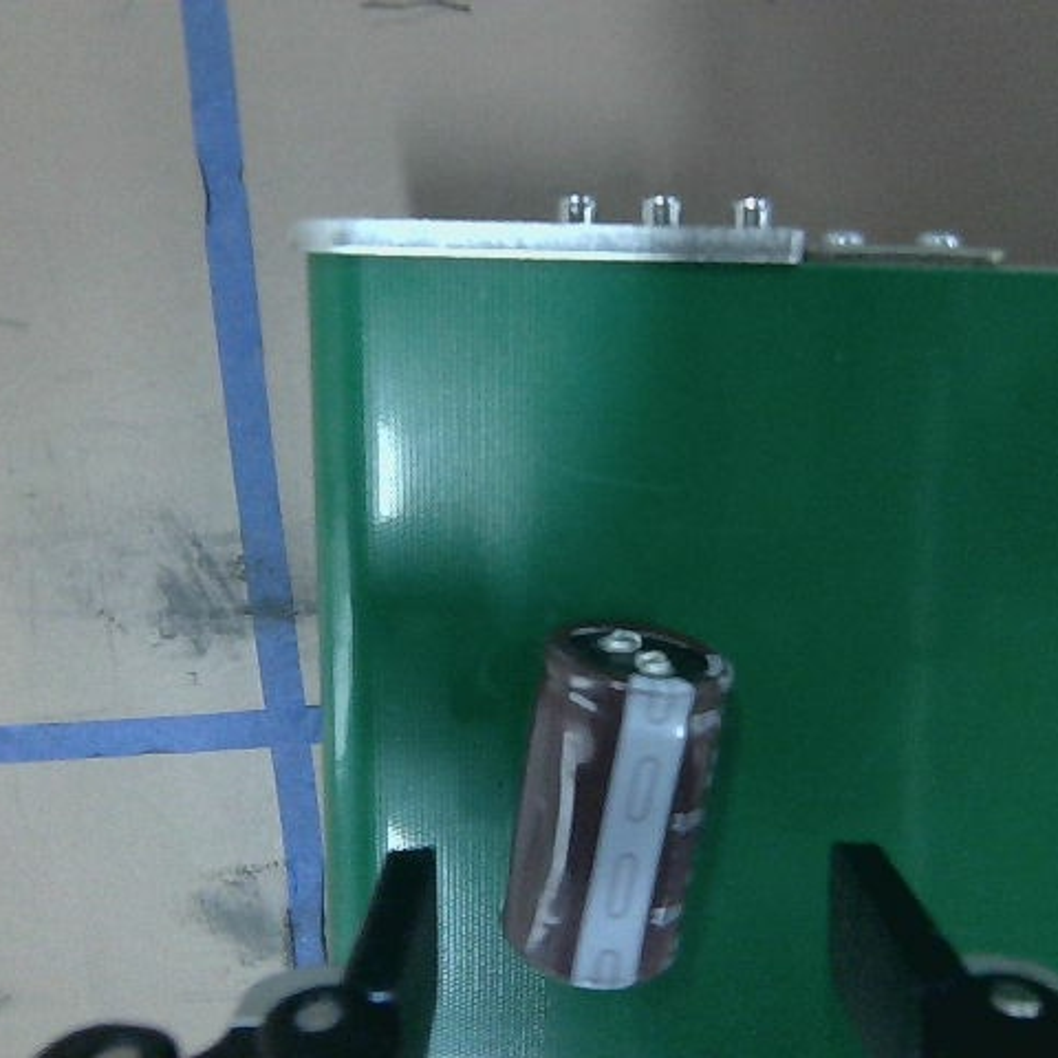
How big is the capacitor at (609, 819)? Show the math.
Real span: about 6.1 cm
Opposite edges: (577, 986), (646, 629)
Span in pixels = sqrt((646 - 577)^2 + (986 - 629)^2) = 364 px
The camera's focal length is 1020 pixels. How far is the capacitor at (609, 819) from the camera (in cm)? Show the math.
Depth = focal length * real span / span in pixels = 1020 * 6.1 / 364 = 17.1 cm
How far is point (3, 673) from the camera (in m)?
0.252
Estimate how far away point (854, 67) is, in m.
0.222
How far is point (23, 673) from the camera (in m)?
0.252
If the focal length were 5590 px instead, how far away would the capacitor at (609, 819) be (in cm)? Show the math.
Depth = focal length * real span / span in pixels = 5590 * 6.1 / 364 = 93.7 cm
